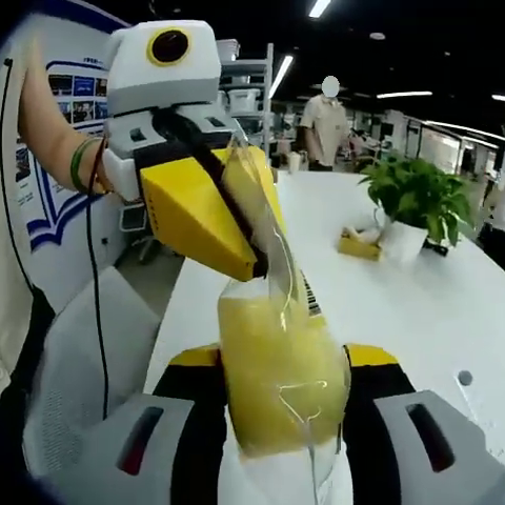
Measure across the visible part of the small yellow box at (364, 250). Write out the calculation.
Actual size ≈ 12.9 cm
Edge pixels: (339, 241), (379, 256)
Size in pixels = sqrt((379 - 339)^2 + (256 - 241)^2) = 43 px
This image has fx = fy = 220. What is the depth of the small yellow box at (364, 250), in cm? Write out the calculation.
Distance from the camera = focal length * actual size / size in pixels = 220 * 12.9 / 43 = 66.0 cm
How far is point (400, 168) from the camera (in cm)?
52.8
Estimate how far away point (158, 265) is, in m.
1.76
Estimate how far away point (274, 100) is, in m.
5.04
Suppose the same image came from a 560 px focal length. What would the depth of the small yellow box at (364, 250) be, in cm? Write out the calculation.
Distance from the camera = focal length * actual size / size in pixels = 560 * 12.9 / 43 = 168.0 cm
